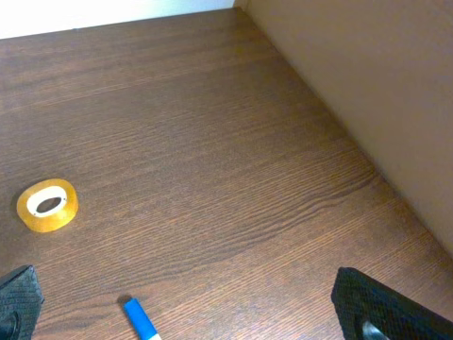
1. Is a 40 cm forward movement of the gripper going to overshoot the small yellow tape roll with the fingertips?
Yes.
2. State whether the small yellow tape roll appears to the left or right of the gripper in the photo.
left
